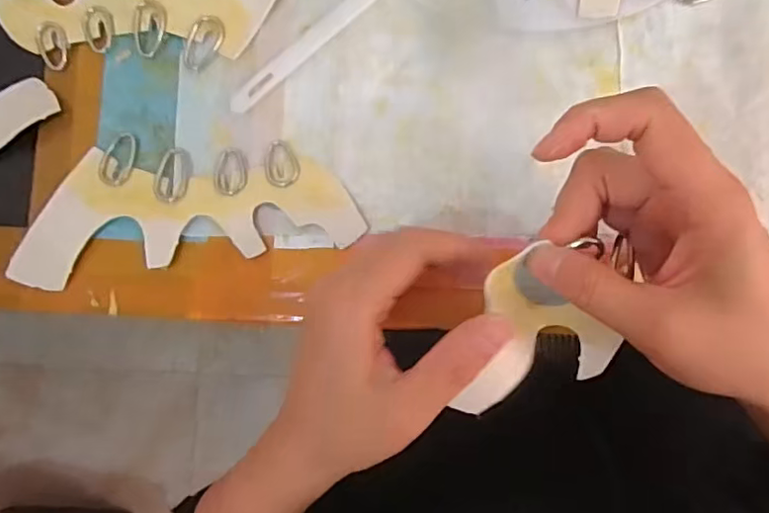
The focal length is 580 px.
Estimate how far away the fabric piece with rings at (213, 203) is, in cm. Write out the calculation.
Endpoints: (5, 271), (364, 216)
True size ≈ 21.7 cm
Apparent size = √((364 − 5)² + (271 − 216)²) = 363 px
Distance = focal length × true size / apparent size = 580 × 21.7 / 363 = 34.7 cm
